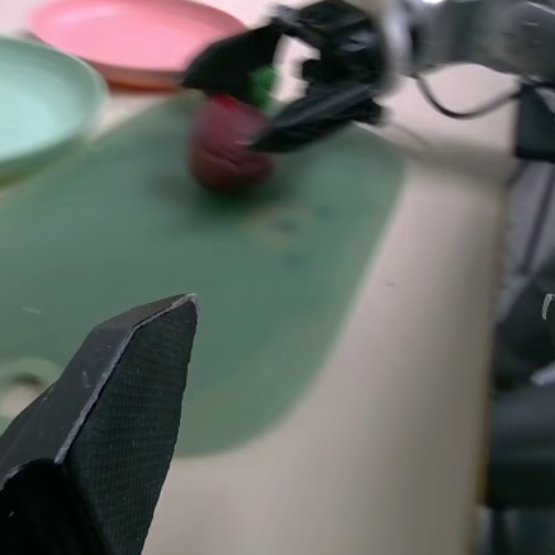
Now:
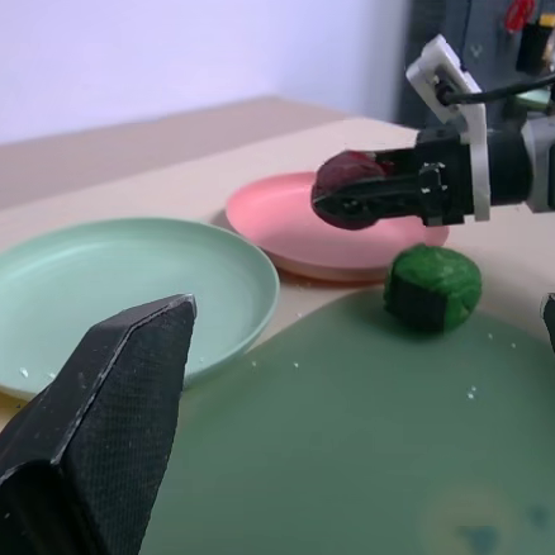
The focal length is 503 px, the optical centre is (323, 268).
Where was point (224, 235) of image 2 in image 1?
[39, 49]
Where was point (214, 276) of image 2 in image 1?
[35, 87]
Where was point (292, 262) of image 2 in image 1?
[111, 69]
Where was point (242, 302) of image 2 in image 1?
[70, 105]
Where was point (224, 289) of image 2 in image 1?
[49, 97]
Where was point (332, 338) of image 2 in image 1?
[160, 127]
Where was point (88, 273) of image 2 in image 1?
out of view
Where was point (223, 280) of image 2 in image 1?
[46, 90]
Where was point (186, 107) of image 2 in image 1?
out of view
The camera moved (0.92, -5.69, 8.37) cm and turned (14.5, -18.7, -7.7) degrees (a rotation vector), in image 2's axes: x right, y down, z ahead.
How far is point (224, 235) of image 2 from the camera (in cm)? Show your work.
In image 1: (39, 49)
Lens distortion: too large to triangulate
Depth ≈ 37.6 cm
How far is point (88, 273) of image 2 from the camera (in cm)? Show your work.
In image 1: out of view, so can't triangulate
Depth ≈ 34.8 cm
